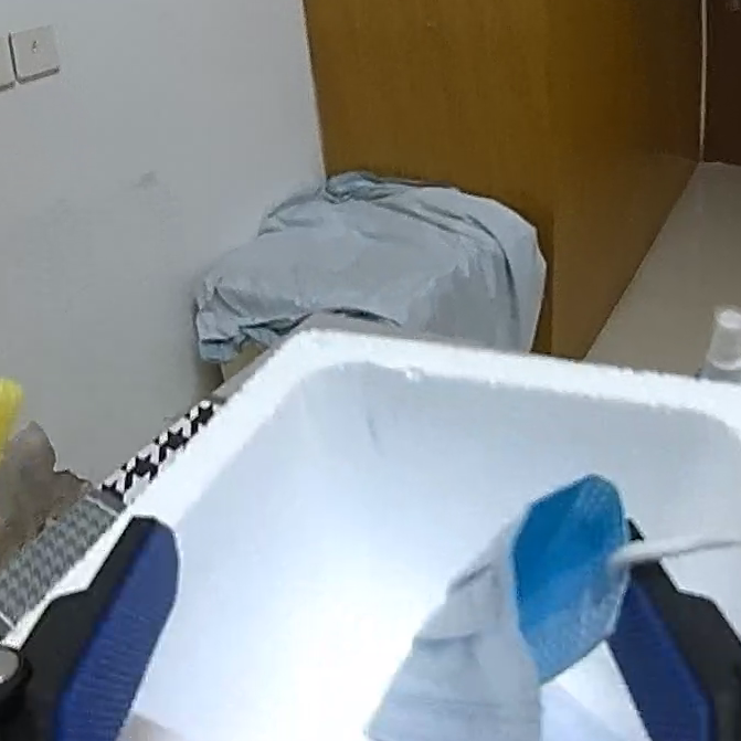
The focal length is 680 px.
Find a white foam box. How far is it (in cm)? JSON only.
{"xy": [363, 466], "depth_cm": 25.0}
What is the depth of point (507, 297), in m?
1.348
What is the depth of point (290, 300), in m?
1.206
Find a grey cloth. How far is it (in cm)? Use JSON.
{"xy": [448, 262], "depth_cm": 125.1}
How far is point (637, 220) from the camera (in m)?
2.167
